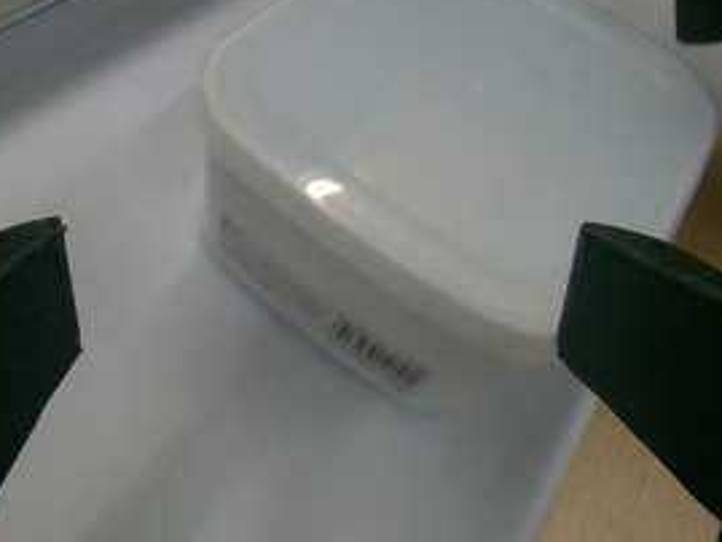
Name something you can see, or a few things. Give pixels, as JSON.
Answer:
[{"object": "container", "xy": [462, 143]}]

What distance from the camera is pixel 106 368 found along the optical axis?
0.155 meters

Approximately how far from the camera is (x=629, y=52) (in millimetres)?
179

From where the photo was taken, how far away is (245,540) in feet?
0.471

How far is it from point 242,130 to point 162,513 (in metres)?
0.096

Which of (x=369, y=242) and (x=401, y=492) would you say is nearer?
(x=369, y=242)

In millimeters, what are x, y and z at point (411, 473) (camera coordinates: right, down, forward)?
(13, 56, 164)

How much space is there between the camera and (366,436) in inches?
6.55

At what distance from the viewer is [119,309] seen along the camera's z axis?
16.5cm

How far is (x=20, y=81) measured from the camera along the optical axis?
198mm

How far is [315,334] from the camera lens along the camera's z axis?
0.174 meters

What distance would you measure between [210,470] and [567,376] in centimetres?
11.5

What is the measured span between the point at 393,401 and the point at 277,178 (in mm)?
82

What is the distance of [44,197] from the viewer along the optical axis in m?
0.177

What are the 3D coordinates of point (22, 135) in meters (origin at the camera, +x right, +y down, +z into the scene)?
(-0.117, -0.047, 0.187)

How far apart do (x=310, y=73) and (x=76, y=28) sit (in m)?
0.138

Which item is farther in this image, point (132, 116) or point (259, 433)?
point (132, 116)

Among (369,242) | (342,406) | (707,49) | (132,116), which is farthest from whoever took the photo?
(707,49)
